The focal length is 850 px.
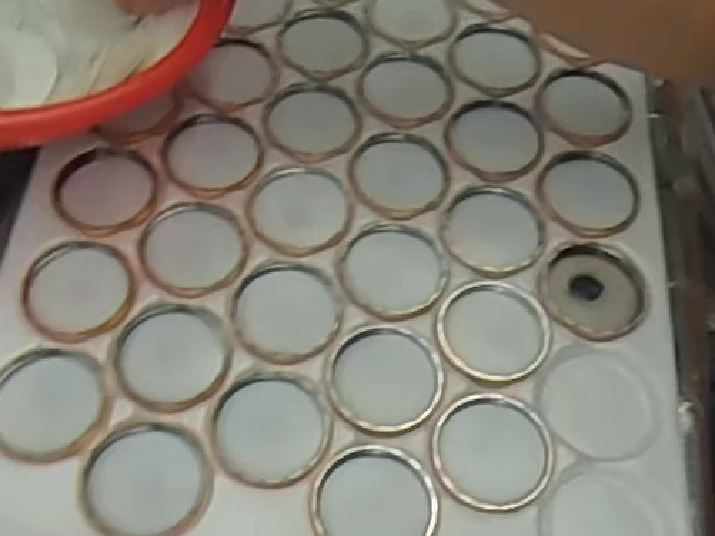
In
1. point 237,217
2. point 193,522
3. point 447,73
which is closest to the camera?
point 193,522

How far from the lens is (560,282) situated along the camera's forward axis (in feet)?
1.323

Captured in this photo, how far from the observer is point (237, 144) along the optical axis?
43.1 cm

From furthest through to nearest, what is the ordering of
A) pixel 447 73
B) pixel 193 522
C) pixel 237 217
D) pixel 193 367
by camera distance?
pixel 447 73 → pixel 237 217 → pixel 193 367 → pixel 193 522

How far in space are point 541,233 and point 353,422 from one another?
135 mm

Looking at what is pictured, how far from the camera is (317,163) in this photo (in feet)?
1.413

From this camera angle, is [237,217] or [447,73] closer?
[237,217]

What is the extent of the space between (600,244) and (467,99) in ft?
0.353

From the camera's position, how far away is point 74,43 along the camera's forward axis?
0.410 metres

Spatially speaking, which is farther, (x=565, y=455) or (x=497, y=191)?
(x=497, y=191)

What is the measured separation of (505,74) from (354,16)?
3.69 inches

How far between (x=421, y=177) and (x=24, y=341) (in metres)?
0.202

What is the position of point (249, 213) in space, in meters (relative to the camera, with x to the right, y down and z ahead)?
(-0.052, -0.026, 0.408)

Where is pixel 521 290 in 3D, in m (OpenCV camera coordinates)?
(0.076, 0.011, 0.395)

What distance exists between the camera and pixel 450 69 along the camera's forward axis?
465 mm

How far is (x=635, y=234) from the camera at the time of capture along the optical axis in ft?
1.357

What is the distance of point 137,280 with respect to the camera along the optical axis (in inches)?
15.18

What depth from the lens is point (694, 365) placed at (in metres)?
0.414

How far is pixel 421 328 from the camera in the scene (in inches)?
15.03

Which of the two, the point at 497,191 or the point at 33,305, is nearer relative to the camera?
the point at 33,305

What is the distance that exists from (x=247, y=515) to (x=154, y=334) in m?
0.092

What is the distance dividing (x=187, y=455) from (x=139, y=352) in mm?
52

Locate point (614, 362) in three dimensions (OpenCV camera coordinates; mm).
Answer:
(116, 43, 383)
